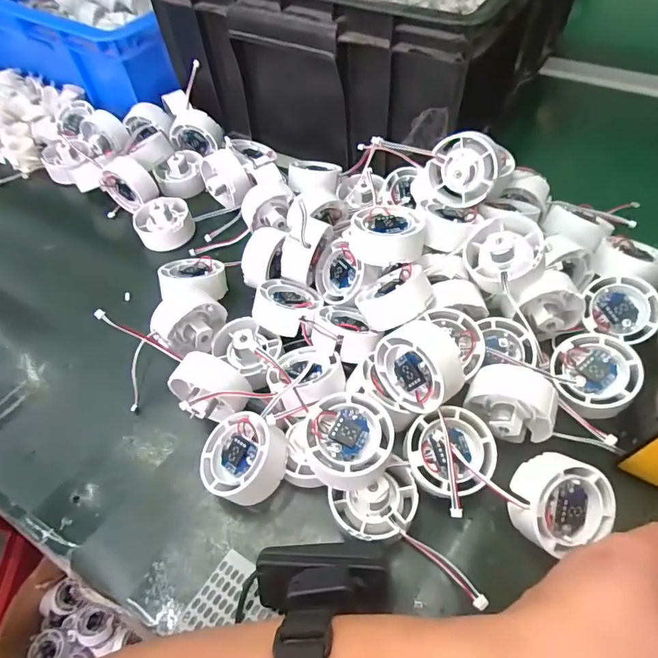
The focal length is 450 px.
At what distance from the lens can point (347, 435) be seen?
0.269 meters

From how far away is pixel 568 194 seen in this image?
1386 mm

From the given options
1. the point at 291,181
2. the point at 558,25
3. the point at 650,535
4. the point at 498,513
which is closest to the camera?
the point at 650,535

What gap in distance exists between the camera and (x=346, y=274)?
1.187ft

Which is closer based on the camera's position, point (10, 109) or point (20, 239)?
point (20, 239)

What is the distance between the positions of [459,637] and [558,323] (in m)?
0.224

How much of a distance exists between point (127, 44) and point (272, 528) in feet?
1.635

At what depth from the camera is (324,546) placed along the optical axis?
0.285m

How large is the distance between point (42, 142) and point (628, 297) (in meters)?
0.631

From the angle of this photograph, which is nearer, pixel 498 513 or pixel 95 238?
pixel 498 513

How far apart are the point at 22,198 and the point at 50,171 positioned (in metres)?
0.044

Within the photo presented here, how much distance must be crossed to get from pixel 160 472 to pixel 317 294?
181 mm

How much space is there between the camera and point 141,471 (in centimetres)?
32.2

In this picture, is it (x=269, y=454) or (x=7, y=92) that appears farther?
(x=7, y=92)

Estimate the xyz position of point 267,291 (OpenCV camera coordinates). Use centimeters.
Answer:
(-4.9, -3.0, 35.7)

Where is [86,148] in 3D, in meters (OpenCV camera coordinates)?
(-0.284, -0.212, 0.526)

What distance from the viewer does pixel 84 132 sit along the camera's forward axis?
0.512m

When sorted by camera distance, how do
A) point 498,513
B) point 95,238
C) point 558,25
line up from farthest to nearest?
point 558,25
point 95,238
point 498,513

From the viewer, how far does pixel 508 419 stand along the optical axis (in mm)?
280

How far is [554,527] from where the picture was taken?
0.254 m

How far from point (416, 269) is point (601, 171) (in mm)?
1269

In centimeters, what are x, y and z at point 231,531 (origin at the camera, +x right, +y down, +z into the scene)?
(-6.3, 13.2, 29.1)

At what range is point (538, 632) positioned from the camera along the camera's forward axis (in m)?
0.185
